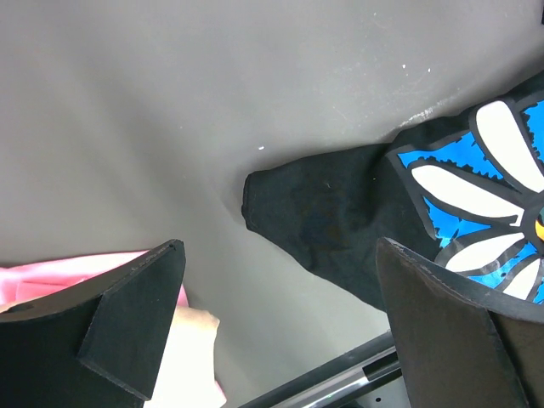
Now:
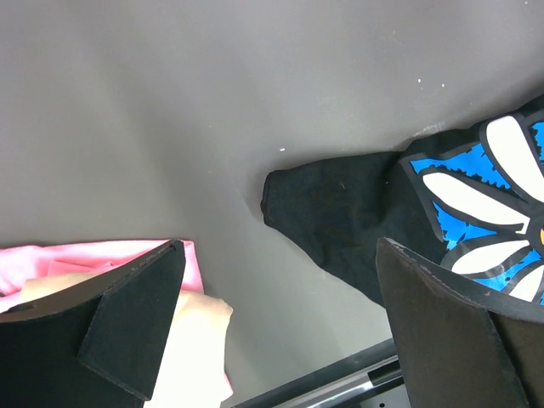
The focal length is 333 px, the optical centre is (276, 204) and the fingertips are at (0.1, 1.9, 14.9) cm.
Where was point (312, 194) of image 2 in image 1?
[296, 196]
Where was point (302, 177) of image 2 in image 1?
[284, 177]
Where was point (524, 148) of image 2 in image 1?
[516, 135]
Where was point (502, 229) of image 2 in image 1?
[496, 223]
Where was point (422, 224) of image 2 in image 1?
[413, 222]
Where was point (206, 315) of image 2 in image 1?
[191, 330]
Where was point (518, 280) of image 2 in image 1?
[513, 275]
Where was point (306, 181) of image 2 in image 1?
[288, 182]
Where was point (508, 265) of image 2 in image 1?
[504, 260]
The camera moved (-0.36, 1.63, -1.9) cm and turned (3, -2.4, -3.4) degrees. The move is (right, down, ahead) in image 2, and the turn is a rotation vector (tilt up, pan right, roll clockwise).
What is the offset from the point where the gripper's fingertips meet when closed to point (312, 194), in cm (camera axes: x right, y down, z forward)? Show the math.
Same point in image 1: (296, 196)
Lens distortion: small
Corrected for the turn = (296, 196) rotated by (-3, 2.4, 3.4) degrees = (310, 215)
Parallax in y = 215 - 194 = 21 px
Pixels from centre = 215 - 204 = 11 px
Depth = (focal length * move down - pixels from centre * move ahead) / parallax = (333 * 1.63 - 11 * (-1.9)) / 21 = (542.79 - (-20.9)) / 21 = 563.69 / 21 = 26.8 cm
Right of the camera = (x - centre x) * depth / focal length = (312 - 276) * 26.8 / 333 = 2.9 cm
Down from the camera = (y - centre y) * depth / focal length = (194 - 204) * 26.8 / 333 = -0.8 cm
From the fingertips = (right, down, depth) - fingertips = (2.9, -0.8, 26.8) - (0.1, 1.9, 14.9) = (2.8, -2.7, 11.9) cm
Between the fingers? no
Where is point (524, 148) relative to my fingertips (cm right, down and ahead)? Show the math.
Same point in image 1: (516, 135)
Lens distortion: small
Corrected for the turn = (516, 135) rotated by (-3, 2.4, 3.4) degrees = (539, 166)
Parallax in y = 166 - 148 = 18 px
Pixels from centre = 166 - 204 = -38 px
Depth = (focal length * move down - pixels from centre * move ahead) / parallax = (333 * 1.63 - (-38) * (-1.9)) / 18 = (542.79 - 72.2) / 18 = 470.59 / 18 = 26.1 cm
Right of the camera ≈ 19.7 cm
Down from the camera ≈ -4.5 cm
From the fingertips = (right, down, depth) - fingertips = (19.7, -4.5, 26.1) - (0.1, 1.9, 14.9) = (19.6, -6.4, 11.2) cm
Between the fingers? no
